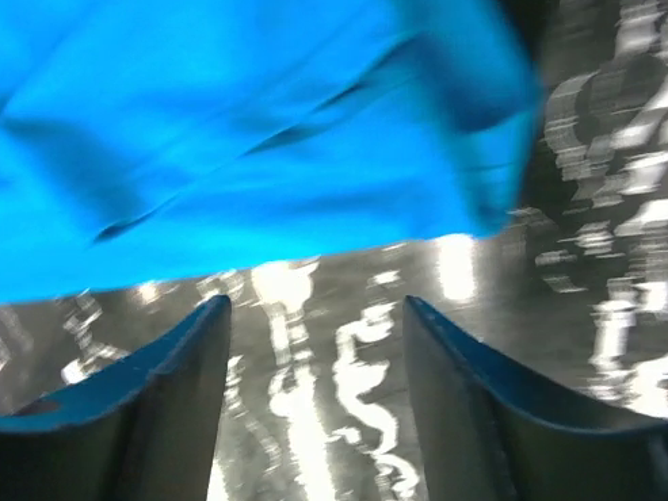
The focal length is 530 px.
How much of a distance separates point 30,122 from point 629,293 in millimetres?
268

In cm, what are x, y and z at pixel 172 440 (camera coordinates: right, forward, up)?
(-2.8, 9.2, -3.3)

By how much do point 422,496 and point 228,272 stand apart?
0.567ft

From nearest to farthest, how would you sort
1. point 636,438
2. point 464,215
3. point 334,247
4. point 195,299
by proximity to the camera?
point 636,438 < point 464,215 < point 334,247 < point 195,299

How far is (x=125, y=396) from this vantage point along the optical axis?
8.1cm

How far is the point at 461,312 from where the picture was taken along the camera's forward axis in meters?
0.247

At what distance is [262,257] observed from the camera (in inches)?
9.75

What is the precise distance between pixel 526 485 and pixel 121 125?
0.211m

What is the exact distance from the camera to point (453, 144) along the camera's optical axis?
0.659ft

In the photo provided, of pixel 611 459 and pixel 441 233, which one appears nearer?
pixel 611 459

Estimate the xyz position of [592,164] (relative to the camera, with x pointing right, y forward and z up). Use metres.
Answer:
(0.100, 0.207, 0.033)

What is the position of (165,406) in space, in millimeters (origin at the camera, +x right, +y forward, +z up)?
(-28, 88, -26)

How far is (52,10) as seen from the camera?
20.6cm

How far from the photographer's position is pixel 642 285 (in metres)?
0.226

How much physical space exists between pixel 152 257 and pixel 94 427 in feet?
0.670

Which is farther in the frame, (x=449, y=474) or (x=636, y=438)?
(x=449, y=474)

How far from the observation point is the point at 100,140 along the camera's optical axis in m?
0.222

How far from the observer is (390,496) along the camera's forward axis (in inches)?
12.32

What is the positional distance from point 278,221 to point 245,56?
71 millimetres

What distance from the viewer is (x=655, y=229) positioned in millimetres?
214

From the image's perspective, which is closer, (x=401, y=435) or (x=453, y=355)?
(x=453, y=355)

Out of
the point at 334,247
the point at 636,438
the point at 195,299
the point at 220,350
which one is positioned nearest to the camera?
the point at 636,438

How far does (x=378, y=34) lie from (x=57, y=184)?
0.482 feet
